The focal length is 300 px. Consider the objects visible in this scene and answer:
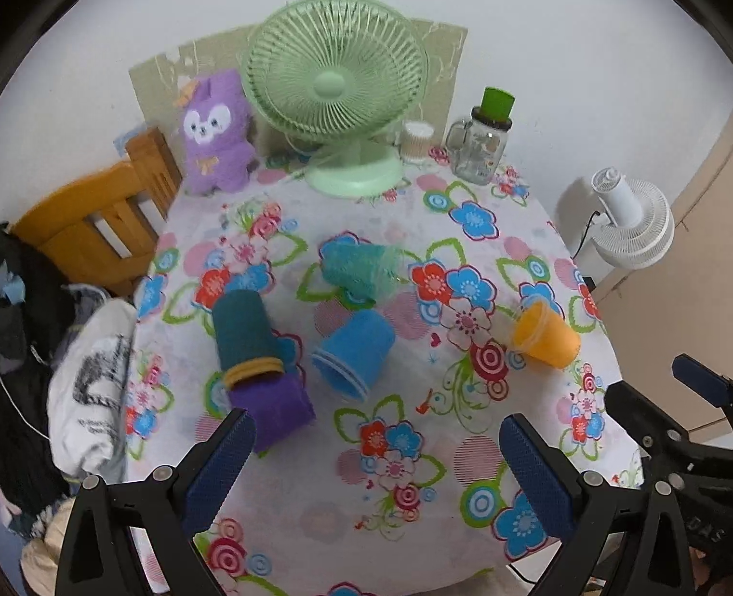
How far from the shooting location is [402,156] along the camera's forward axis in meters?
0.54

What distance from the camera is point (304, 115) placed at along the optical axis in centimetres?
30.7

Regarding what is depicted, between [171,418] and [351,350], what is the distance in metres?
0.24

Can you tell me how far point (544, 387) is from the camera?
0.32 metres

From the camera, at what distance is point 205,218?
0.44 meters

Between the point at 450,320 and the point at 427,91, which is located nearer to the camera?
the point at 450,320

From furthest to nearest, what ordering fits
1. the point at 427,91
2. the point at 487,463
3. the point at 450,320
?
1. the point at 427,91
2. the point at 450,320
3. the point at 487,463

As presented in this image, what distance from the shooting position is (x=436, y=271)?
39.7 cm

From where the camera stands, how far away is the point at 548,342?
290 mm

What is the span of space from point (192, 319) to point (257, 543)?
288 mm

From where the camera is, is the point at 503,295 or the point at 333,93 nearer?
the point at 333,93

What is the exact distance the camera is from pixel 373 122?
32.4 centimetres

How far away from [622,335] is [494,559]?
136.6cm

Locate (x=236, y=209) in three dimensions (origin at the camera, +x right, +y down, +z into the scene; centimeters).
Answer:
(-21.8, -15.2, 45.3)

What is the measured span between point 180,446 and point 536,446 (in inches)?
13.93

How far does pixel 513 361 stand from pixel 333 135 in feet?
1.21

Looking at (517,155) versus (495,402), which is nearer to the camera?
(495,402)

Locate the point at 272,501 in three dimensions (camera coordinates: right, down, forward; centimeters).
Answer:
(-10.1, 20.9, 24.3)

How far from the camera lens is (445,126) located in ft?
1.76

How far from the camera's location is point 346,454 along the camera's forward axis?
0.28 metres

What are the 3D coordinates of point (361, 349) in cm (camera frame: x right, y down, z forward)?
(-0.5, 4.8, 27.5)

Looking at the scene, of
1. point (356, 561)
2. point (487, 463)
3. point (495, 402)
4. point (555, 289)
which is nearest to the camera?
point (356, 561)

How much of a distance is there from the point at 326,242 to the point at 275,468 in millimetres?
302
